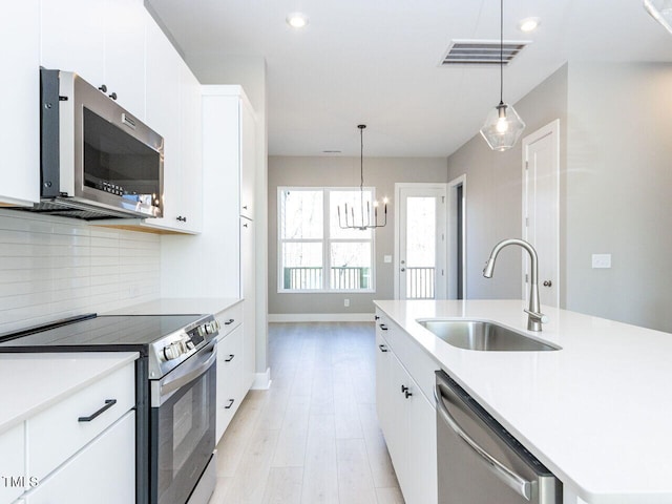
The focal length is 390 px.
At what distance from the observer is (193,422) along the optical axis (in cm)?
170

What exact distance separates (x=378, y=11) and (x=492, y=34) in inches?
36.9

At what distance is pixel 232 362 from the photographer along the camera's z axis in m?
2.54

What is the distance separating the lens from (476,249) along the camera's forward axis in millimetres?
5621

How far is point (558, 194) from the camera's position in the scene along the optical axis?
3.53 metres

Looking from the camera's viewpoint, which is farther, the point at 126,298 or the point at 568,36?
the point at 568,36

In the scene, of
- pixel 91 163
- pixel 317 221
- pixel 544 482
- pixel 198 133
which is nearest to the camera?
pixel 544 482

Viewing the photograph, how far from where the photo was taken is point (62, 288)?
1.80m

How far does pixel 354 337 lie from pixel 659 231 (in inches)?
140

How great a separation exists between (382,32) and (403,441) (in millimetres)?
2741

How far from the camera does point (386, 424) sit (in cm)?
217

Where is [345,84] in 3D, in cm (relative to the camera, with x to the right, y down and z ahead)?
(10, -164, 385)

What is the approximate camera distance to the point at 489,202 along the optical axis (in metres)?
5.08

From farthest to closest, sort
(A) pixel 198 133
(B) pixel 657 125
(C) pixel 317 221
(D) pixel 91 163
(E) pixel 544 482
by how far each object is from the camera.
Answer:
1. (C) pixel 317 221
2. (B) pixel 657 125
3. (A) pixel 198 133
4. (D) pixel 91 163
5. (E) pixel 544 482

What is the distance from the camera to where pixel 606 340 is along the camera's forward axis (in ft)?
4.67

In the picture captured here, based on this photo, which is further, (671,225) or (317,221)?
(317,221)

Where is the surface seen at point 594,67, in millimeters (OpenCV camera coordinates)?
(2217, -1579, 3373)

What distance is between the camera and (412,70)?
3.57m

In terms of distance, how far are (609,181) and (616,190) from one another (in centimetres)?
11

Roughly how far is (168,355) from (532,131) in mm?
3960

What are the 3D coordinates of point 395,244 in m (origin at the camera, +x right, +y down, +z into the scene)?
(1.02, -0.13, 6.74)

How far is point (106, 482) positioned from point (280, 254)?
564 centimetres

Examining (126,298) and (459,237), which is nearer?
(126,298)
